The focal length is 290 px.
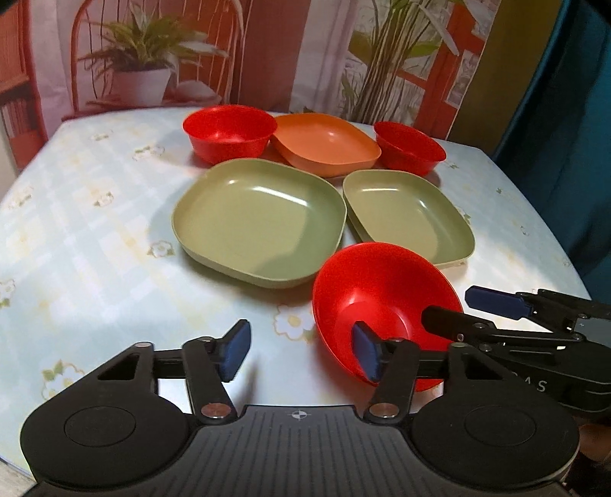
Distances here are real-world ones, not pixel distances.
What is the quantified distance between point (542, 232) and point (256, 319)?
0.556 m

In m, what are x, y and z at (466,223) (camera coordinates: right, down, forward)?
(0.201, -0.041, 0.302)

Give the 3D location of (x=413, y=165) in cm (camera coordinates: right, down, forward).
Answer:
(16.2, -13.2, 36.9)

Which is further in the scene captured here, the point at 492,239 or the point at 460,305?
the point at 492,239

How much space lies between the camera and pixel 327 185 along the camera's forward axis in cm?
29.7

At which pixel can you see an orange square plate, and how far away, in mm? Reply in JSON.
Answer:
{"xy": [325, 143], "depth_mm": 411}

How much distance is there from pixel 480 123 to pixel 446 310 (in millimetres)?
713

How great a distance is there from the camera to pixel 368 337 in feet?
0.378

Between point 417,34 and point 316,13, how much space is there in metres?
0.214

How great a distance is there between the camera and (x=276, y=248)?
26.6 centimetres

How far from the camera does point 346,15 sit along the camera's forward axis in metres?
0.403

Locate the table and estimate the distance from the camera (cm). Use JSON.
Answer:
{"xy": [96, 229], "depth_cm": 24.5}

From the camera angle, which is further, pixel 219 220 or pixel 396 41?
pixel 396 41

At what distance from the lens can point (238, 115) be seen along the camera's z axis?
35.9 centimetres

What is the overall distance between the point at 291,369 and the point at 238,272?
3.28 inches

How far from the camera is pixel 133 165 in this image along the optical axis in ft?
1.054

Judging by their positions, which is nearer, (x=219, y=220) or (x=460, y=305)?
(x=460, y=305)

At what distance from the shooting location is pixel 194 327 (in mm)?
207

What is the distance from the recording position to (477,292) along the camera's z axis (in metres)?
0.205

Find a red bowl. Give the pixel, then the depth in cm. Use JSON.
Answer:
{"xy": [382, 302], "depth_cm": 22.8}
